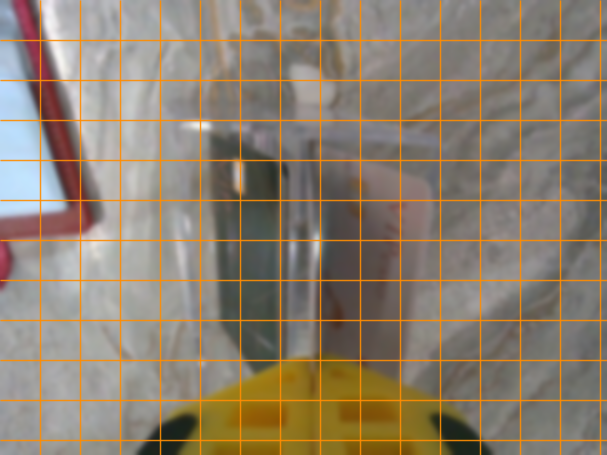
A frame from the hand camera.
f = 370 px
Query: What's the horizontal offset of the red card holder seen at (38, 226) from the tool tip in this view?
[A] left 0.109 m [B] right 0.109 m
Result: [A]
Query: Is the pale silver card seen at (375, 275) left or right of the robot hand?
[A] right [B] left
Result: [A]
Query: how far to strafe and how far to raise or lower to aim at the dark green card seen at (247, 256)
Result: Left 0.019 m, up 0.013 m
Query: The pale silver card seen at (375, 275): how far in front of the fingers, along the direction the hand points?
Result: 0.017 m
